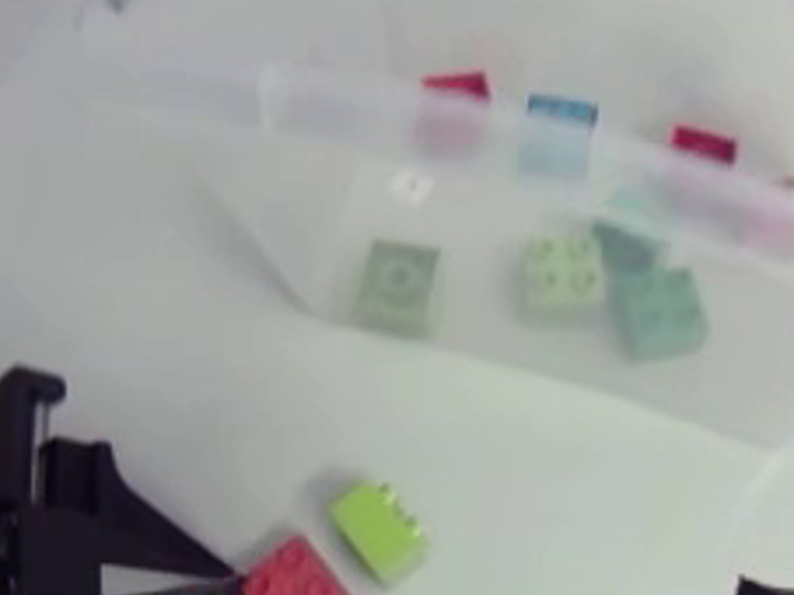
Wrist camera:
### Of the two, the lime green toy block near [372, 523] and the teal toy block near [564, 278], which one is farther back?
the lime green toy block

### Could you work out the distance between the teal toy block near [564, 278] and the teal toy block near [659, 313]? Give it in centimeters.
3.1 centimeters

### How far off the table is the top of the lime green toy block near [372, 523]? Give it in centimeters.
3.1 centimeters

